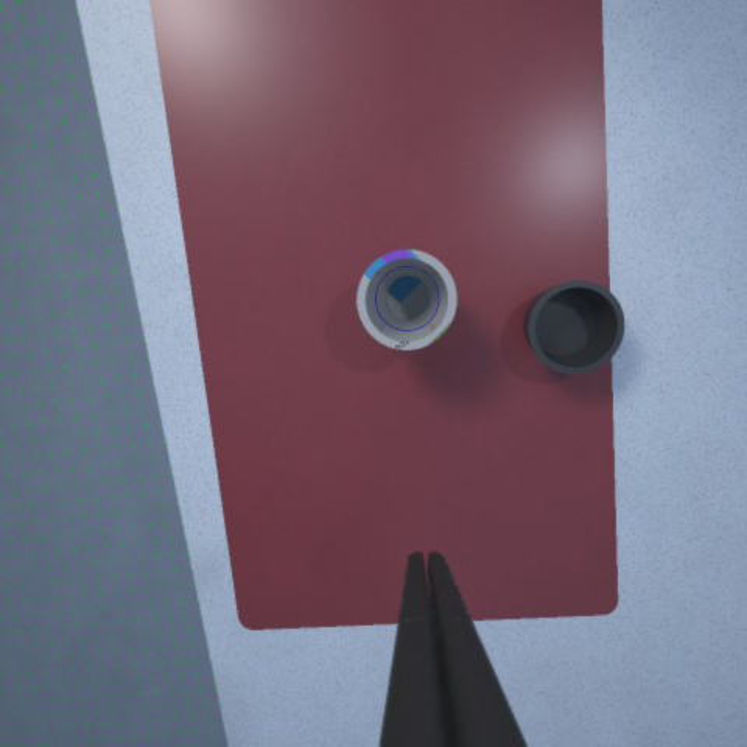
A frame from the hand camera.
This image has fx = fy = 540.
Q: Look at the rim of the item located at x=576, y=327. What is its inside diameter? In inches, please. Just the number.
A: 1.9
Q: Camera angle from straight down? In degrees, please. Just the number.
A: 10
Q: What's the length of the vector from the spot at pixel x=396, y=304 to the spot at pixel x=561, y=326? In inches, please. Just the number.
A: 4.2
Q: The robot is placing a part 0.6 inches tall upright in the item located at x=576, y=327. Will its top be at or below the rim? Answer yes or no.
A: Yes.
